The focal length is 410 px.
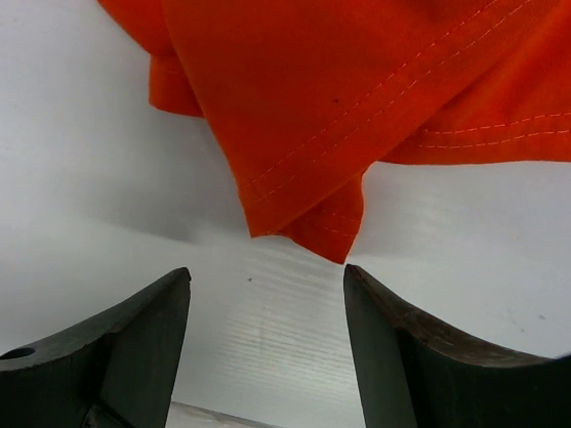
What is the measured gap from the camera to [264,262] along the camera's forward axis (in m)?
0.167

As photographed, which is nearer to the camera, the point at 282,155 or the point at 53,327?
the point at 282,155

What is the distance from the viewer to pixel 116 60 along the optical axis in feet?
0.435

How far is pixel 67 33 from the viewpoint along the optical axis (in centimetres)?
13.0

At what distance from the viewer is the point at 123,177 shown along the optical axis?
0.503 ft

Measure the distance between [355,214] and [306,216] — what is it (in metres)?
0.017

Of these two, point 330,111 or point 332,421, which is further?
point 332,421

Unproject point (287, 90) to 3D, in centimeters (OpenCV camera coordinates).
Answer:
(0.1, -3.3, 10.9)

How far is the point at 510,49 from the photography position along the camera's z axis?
10.6 centimetres

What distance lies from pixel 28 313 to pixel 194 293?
0.288 ft

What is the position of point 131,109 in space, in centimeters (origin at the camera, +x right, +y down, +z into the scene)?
(-5.3, -3.6, 14.0)

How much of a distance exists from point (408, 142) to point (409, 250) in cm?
4.8

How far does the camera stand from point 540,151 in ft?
0.411

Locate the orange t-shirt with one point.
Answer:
(361,78)

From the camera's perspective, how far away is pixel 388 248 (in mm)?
158

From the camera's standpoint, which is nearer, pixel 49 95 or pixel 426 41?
pixel 426 41

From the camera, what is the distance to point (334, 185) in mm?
125
